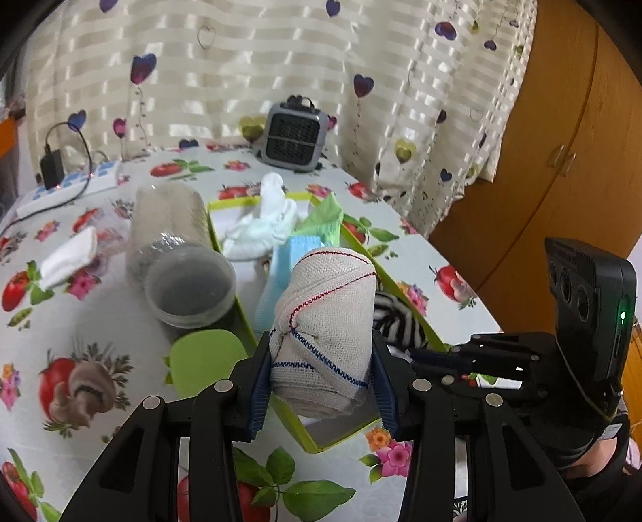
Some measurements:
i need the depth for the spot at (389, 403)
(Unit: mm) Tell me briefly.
From the lens, the spot at (389, 403) is about 72 millimeters away.
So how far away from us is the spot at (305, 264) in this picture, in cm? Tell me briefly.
The z-distance from the camera to the spot at (305, 264) is 12 centimeters.
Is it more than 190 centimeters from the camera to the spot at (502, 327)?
Nope
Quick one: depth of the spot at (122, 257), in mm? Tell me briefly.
Measured from the camera, the spot at (122, 257) is 223 millimeters away.
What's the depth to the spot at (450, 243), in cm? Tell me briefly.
The distance between the lens and the spot at (450, 243) is 97 centimeters.
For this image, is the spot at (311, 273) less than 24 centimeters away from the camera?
Yep
